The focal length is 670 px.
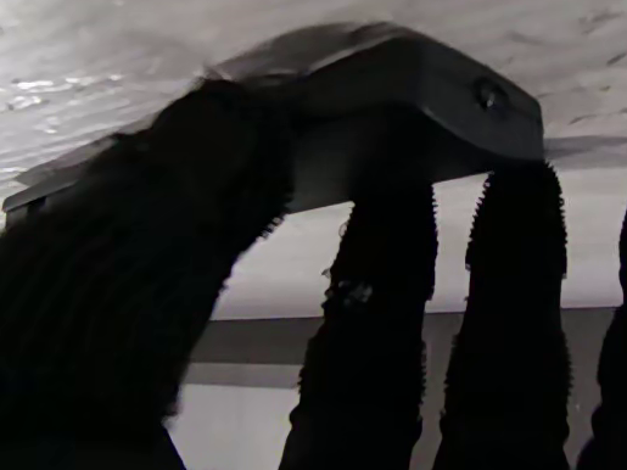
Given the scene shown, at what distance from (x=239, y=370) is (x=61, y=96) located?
0.624 metres

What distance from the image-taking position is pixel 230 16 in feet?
0.308

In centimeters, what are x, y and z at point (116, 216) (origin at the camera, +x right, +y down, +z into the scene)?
(-1.8, -0.2, 6.9)

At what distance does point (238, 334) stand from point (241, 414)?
81 mm

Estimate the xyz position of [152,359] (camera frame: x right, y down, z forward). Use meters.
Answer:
(-0.014, 0.011, 0.068)

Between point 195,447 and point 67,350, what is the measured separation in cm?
75.7

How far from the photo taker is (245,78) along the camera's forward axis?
0.369 feet

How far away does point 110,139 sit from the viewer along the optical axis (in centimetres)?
14.9

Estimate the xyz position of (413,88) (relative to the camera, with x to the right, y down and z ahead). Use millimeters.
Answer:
(14, -20, 91)

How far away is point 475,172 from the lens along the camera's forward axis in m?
0.107

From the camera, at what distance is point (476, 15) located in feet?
0.282

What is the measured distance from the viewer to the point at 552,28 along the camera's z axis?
8.7 centimetres

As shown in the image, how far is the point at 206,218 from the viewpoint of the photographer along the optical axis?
0.243ft

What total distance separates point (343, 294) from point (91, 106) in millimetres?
58

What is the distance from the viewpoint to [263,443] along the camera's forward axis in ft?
2.303

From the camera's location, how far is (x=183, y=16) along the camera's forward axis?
3.76 inches
